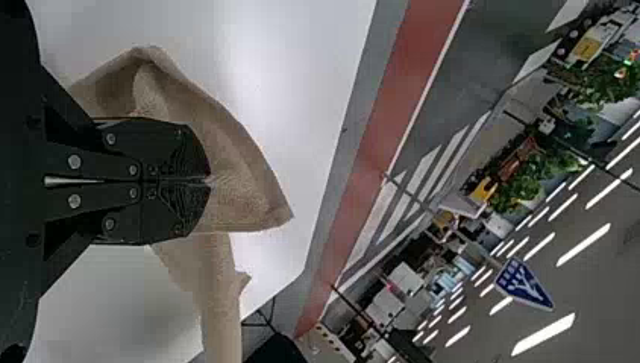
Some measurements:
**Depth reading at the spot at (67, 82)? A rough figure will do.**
Estimated at 27cm.

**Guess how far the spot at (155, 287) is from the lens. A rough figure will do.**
It's roughly 55cm from the lens.

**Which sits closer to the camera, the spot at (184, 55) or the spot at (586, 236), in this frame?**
The spot at (184, 55), I think.

